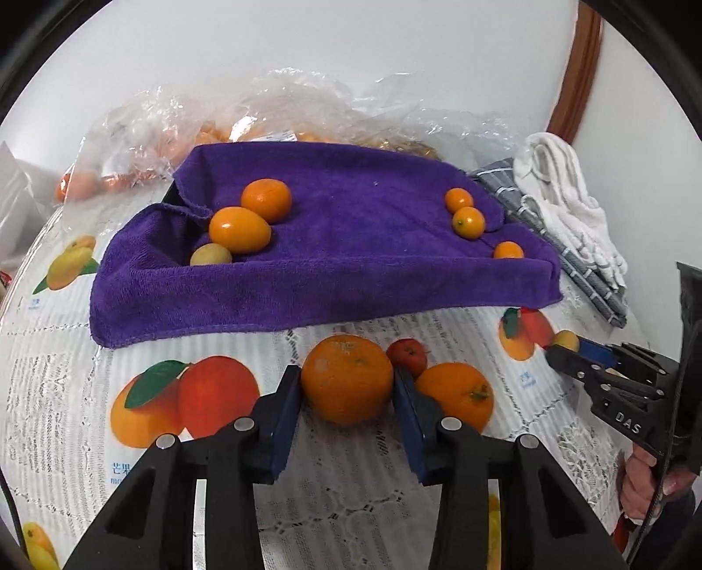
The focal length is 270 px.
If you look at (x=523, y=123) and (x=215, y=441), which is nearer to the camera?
(x=215, y=441)

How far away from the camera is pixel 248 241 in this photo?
161 mm

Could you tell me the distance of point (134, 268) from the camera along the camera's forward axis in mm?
103

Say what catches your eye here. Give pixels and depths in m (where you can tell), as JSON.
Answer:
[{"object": "fruit-print tablecloth", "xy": [66, 376]}, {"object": "small red fruit", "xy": [406, 354], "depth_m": 0.131}, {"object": "large orange", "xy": [346, 394], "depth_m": 0.095}]

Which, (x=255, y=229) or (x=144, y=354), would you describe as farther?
(x=255, y=229)

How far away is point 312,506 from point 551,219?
40.4 centimetres

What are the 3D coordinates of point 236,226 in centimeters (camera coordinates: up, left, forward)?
(4.9, 6.9, 15.5)

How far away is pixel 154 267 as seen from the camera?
113mm

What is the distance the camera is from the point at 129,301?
0.345ft

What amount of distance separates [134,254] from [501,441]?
0.594ft

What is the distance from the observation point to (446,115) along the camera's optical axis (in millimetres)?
291

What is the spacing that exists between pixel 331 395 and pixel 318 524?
0.060 m

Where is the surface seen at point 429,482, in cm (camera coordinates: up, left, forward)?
(-5.1, -2.3, 6.2)

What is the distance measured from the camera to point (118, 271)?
10.2cm

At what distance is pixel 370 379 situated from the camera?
0.320 ft

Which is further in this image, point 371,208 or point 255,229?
point 371,208

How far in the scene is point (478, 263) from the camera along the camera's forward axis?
6.52 inches

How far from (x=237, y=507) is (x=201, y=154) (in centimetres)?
28.8
